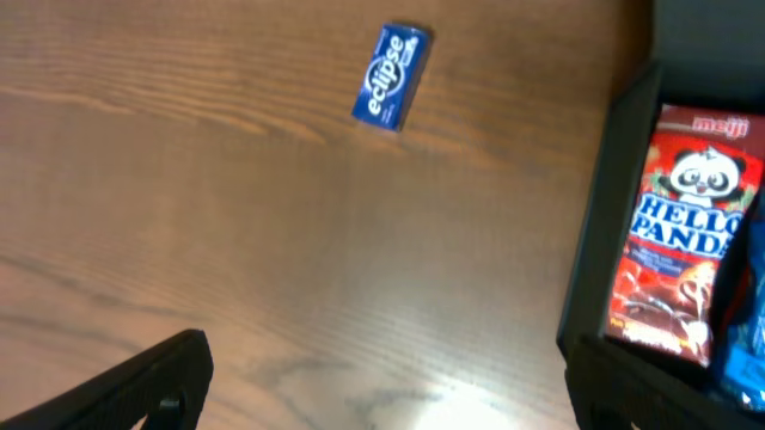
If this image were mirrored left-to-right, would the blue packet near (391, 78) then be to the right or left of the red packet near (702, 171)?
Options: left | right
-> right
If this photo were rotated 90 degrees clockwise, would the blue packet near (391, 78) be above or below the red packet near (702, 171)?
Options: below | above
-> above
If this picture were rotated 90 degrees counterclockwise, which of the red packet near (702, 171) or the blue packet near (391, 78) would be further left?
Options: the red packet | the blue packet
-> the blue packet
